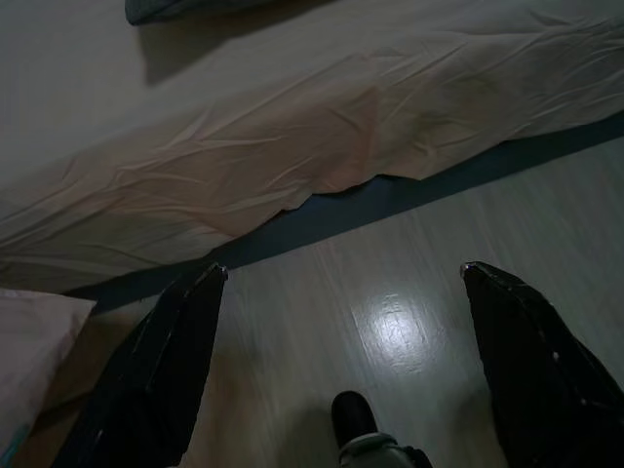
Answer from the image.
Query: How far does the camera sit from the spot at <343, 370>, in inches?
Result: 27.0in.
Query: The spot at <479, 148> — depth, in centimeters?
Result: 53.2cm.
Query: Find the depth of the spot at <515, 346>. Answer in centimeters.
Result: 8.2cm.
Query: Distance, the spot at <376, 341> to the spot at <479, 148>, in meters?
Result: 0.368m.
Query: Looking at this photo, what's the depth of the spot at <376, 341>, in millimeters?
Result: 697mm.
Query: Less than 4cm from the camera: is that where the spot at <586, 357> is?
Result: No.
